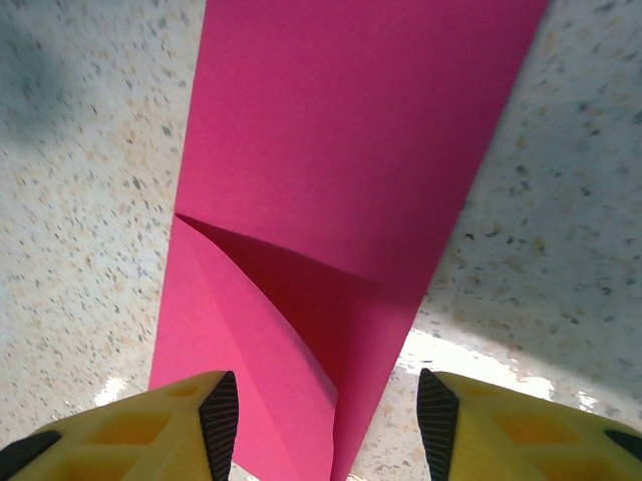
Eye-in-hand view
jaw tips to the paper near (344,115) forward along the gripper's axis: 0.048 m
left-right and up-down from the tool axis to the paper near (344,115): right by 0.005 m, up by 0.056 m
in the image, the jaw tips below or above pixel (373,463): above
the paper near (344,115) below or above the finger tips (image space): above
